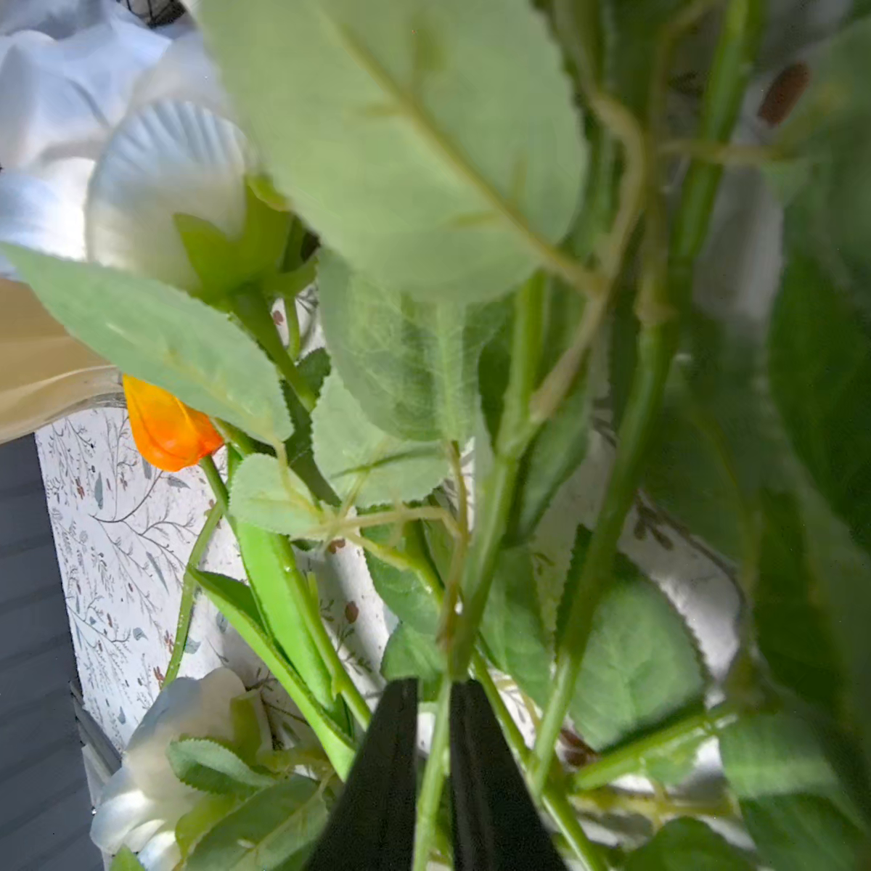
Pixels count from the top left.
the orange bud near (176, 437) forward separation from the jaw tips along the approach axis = 8.9 centimetres
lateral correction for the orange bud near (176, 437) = left
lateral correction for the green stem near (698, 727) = right by 5.3 centimetres
